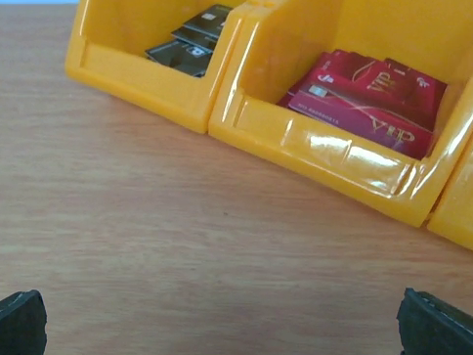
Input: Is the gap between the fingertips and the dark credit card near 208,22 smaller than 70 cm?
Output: Yes
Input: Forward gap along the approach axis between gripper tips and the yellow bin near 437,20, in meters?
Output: 0.215 m
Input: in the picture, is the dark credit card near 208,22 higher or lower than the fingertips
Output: Higher
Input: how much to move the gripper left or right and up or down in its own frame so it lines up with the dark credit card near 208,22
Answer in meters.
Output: Left 0.012 m and up 0.049 m
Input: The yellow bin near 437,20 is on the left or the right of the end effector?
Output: Right
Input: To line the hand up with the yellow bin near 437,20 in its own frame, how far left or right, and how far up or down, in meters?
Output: Right 0.149 m and up 0.056 m
